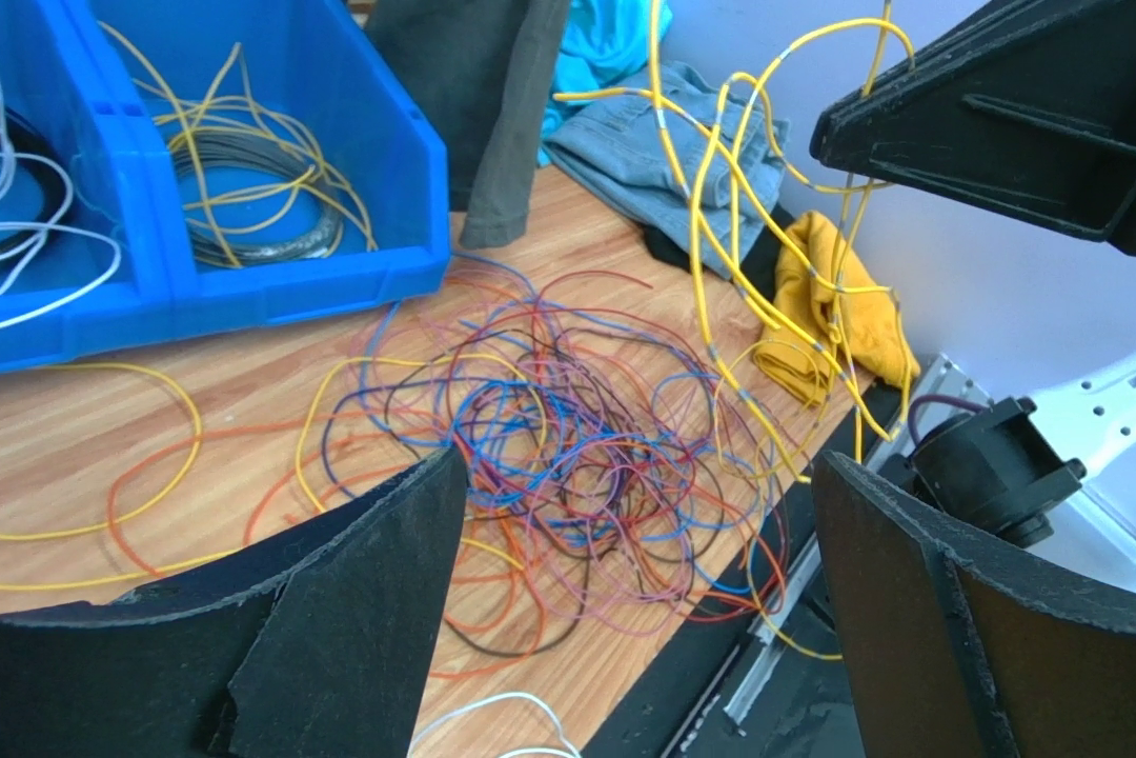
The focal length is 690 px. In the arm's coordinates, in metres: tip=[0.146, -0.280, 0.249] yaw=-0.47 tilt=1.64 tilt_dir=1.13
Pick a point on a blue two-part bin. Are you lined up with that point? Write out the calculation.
Blue two-part bin: at (321, 77)
Where the gripper would land if it went straight down: below the picture
Offset right in the picture ≈ -0.171 m
Offset up in the picture ≈ 0.381 m
Picture right, in the arm's axes = (cos(yaw), sin(yaw)) = (cos(-0.47), sin(-0.47)) = (0.892, -0.453)
Picture up, in the arm's axes = (-sin(yaw), cos(yaw)) = (0.453, 0.892)
Move = offset right × picture right + offset up × picture up = -0.171 × (0.892, -0.453) + 0.381 × (0.453, 0.892) = (0.020, 0.417) m
New position = tip + move = (0.146, -0.280) + (0.020, 0.417) = (0.166, 0.137) m
Length of the move = √(0.020² + 0.417²) = 0.417 m
Lined up (within 0.02 m)? 0.417 ≥ 0.02, so no
